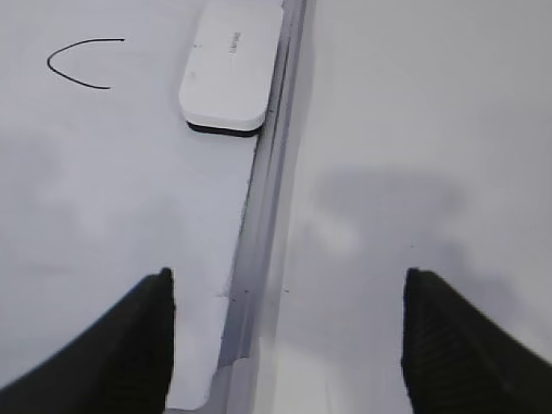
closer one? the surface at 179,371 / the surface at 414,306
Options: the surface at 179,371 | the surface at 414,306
the surface at 414,306
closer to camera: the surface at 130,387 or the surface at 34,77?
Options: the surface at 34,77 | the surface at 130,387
the surface at 130,387
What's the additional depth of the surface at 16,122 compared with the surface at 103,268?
6 centimeters
